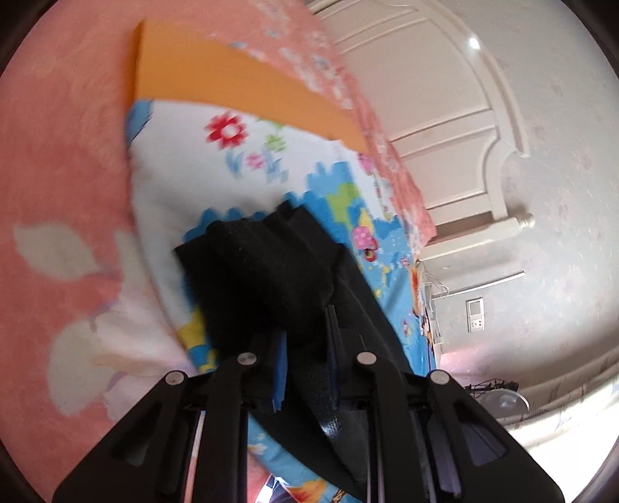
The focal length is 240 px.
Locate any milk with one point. I can't spot any milk.
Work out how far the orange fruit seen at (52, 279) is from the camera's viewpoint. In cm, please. The camera can't see the orange fruit from here.
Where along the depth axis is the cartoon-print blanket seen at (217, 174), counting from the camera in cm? The depth is 17.2 cm.
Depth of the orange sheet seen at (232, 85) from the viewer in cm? Estimated at 21.0 cm.
